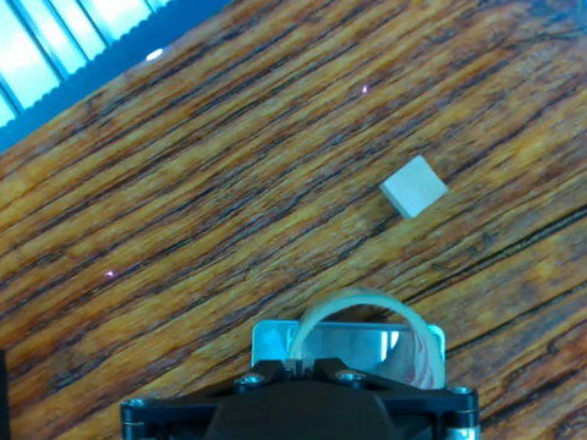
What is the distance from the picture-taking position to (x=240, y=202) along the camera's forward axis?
0.381 meters

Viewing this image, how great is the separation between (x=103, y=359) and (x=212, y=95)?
0.646 ft

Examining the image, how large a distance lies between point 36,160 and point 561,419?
399mm

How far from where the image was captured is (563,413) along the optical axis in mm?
368

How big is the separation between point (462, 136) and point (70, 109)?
27.0 centimetres

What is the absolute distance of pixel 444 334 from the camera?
373 millimetres

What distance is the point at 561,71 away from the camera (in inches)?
14.64

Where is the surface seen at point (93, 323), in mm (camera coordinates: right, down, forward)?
(-138, 71, 384)

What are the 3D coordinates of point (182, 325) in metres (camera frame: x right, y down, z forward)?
(-0.076, 0.073, 0.381)

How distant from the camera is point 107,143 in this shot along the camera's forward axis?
1.263 feet

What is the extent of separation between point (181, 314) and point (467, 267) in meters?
0.198

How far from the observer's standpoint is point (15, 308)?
38.7 cm

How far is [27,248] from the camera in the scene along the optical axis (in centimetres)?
38.7

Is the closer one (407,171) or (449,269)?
(407,171)

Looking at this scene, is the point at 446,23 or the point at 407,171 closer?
the point at 407,171

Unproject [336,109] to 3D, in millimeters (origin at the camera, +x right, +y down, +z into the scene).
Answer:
(30, -76, 378)

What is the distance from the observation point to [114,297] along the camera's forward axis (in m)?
0.384

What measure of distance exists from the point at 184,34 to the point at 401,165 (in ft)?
0.571

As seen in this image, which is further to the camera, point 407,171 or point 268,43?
point 268,43

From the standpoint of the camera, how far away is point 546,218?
37.1cm

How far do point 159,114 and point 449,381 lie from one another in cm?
26.9
